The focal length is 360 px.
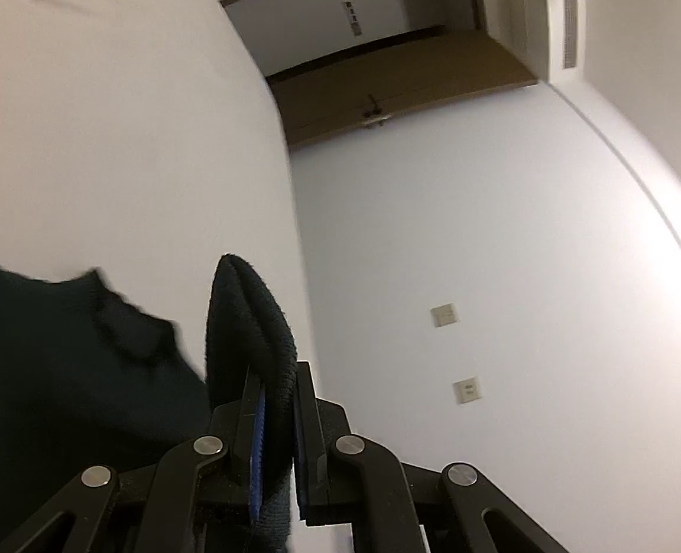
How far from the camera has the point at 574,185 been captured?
1.898 m

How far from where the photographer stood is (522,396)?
145.1 centimetres

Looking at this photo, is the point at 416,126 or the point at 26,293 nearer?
the point at 26,293

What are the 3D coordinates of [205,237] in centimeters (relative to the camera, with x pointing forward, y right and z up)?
(48.8, -18.9, 5.6)

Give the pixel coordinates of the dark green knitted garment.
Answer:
(250, 324)

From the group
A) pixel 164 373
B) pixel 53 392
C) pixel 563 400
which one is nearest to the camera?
pixel 53 392

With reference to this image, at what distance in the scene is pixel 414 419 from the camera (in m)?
1.526

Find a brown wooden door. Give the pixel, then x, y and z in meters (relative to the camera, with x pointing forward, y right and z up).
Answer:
(401,88), at (2.375, 0.486, 1.344)

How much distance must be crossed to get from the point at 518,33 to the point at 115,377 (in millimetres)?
3432

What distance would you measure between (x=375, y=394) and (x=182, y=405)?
140.8 cm

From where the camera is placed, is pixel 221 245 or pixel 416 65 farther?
pixel 416 65

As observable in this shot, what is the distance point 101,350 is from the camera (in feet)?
0.764

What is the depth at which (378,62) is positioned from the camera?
8.433 feet

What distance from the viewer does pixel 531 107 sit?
2256 mm

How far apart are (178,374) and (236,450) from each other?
283 mm

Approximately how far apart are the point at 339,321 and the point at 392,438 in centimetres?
63.8

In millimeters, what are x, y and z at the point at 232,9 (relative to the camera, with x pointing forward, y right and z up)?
(2384, -801, 2274)

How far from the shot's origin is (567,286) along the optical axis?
5.368ft

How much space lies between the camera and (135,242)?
0.326 m
